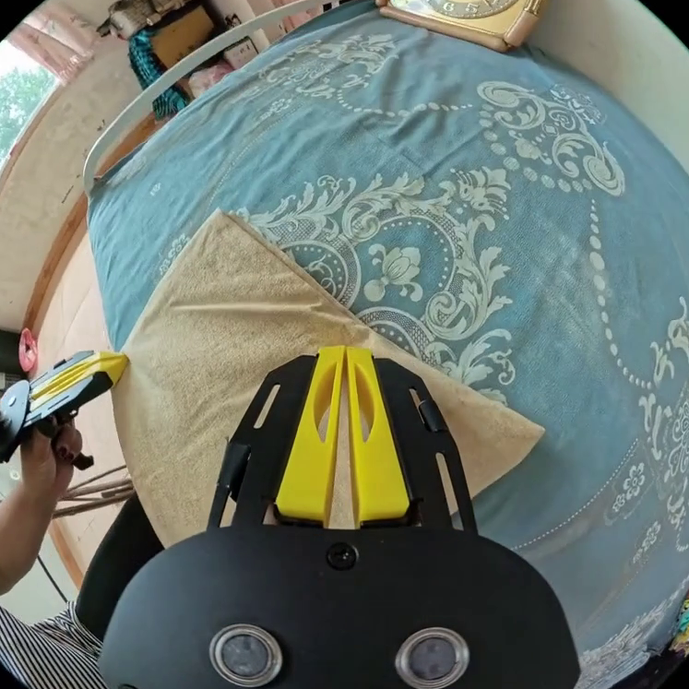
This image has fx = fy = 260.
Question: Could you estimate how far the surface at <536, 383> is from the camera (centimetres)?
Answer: 20.8 cm, roughly.

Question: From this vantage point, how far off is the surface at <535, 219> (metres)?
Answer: About 0.229 m from the camera.

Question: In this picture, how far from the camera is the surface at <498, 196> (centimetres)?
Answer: The surface at <498, 196> sits about 24.2 cm away.

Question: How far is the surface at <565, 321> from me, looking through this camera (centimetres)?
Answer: 20.9 cm or so.

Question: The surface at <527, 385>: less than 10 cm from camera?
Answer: Nope

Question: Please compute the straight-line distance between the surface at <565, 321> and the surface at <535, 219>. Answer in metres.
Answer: Looks like 0.120 m.

